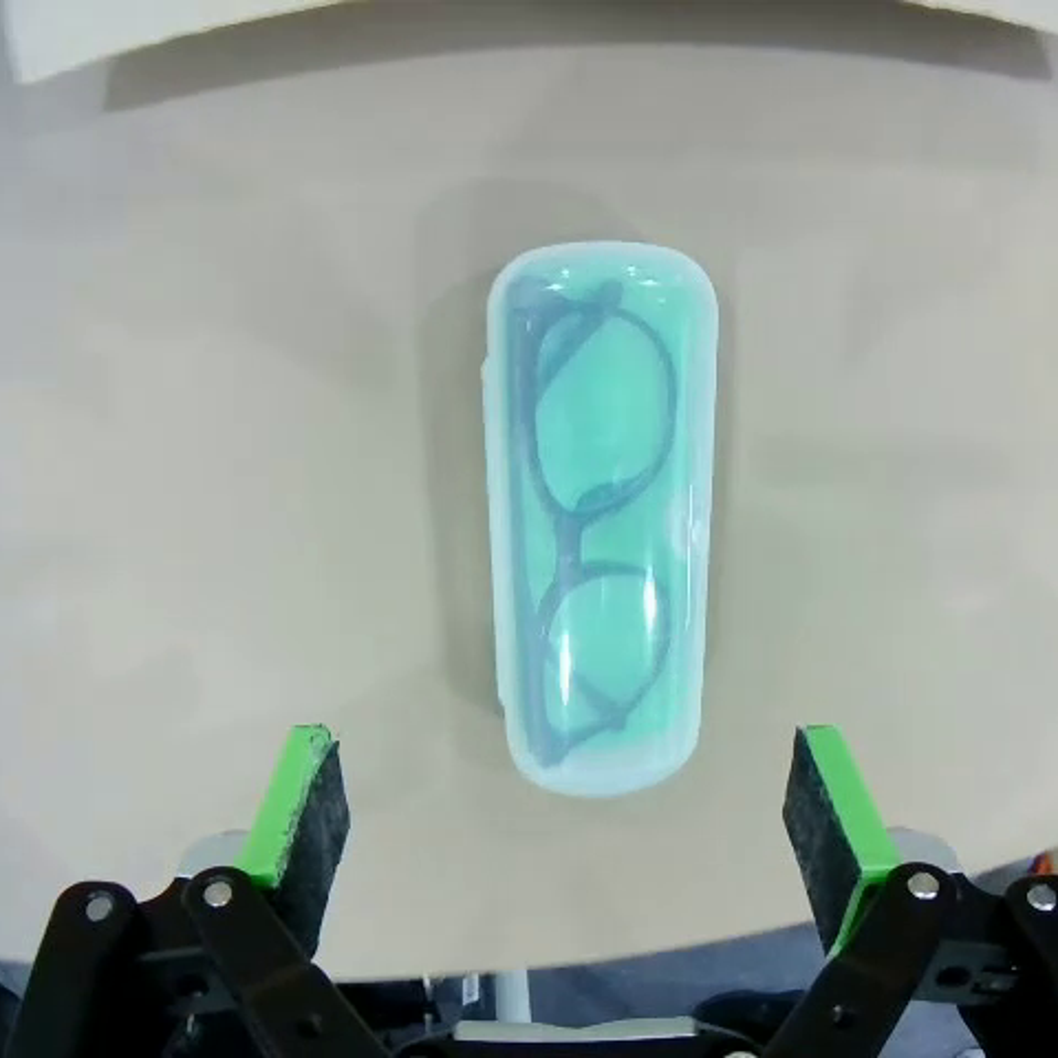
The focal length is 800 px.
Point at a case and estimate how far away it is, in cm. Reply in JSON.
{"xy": [596, 574], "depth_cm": 22.6}
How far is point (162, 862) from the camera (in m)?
0.263
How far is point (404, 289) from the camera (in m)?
0.210
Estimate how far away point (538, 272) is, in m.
0.199
